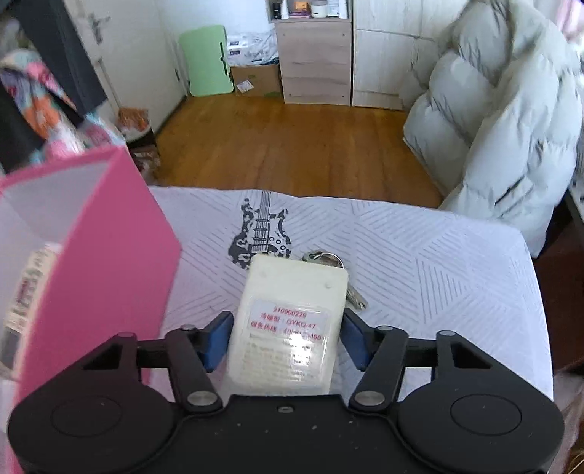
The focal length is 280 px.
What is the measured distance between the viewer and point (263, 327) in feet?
0.378

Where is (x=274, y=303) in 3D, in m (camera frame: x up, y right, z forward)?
(-0.029, -0.008, 0.120)

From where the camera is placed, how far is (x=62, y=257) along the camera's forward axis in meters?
0.096

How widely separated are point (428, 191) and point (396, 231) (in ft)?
4.046

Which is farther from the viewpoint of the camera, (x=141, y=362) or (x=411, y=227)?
(x=411, y=227)

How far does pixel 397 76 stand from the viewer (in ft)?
4.888

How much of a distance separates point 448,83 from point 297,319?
77.9 cm

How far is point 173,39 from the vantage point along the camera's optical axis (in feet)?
5.593

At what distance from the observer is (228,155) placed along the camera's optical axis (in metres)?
1.538

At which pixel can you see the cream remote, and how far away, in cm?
[289,327], 11.5 cm

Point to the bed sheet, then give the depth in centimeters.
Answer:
[441,263], 20.7 centimeters

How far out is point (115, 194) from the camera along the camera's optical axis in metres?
0.135

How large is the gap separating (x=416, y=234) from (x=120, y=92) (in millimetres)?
1837

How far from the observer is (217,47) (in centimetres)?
177.3

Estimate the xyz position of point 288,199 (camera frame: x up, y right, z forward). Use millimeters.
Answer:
(35, -3, 258)

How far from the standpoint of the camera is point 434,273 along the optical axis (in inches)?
7.94

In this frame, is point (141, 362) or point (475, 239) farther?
point (475, 239)

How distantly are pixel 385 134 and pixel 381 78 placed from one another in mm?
388

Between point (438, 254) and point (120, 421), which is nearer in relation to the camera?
point (120, 421)
